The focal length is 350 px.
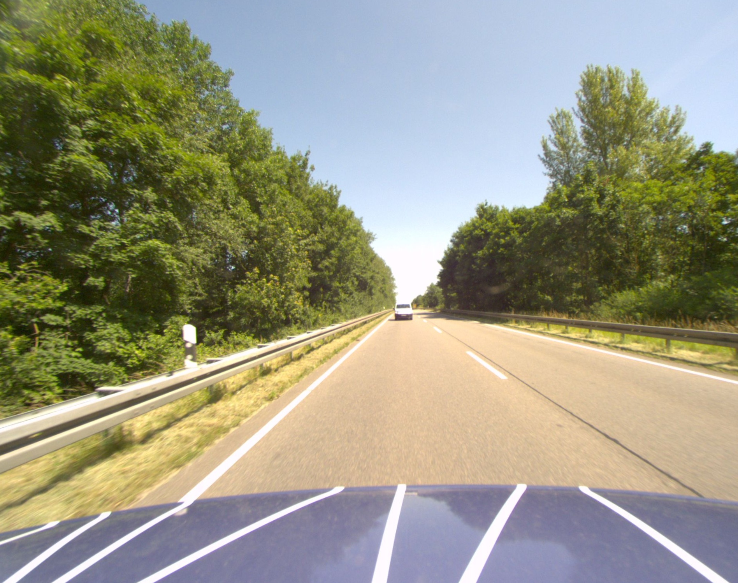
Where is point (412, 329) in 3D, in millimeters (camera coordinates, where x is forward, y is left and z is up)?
(23329, -3029, -2518)

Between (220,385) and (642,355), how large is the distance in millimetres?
10664

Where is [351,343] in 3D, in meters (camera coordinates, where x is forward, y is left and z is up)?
(15.05, 0.66, -2.24)

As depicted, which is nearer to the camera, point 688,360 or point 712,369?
point 712,369

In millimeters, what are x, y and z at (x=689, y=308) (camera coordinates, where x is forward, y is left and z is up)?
(12785, -12666, -658)

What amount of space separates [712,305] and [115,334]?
19.4 m

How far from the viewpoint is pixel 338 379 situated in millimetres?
8075

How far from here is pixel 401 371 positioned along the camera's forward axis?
868 cm

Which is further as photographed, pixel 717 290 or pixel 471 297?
pixel 471 297

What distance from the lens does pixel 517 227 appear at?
96.7 ft

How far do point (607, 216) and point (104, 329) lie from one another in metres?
25.5

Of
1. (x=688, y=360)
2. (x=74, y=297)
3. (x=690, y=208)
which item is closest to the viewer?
(x=688, y=360)

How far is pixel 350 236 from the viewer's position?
29783 millimetres

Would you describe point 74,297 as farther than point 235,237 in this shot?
No

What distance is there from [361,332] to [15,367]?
44.9ft

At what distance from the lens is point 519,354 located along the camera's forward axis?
10.6m

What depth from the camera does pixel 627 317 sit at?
16.4 m

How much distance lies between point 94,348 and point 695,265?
112 feet

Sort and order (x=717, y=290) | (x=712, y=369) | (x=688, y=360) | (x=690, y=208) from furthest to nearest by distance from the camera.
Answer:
(x=690, y=208), (x=717, y=290), (x=688, y=360), (x=712, y=369)

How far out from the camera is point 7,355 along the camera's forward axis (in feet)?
26.1

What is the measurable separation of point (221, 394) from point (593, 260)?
30670 mm

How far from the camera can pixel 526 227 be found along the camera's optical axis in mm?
28092

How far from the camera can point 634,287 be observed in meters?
19.7
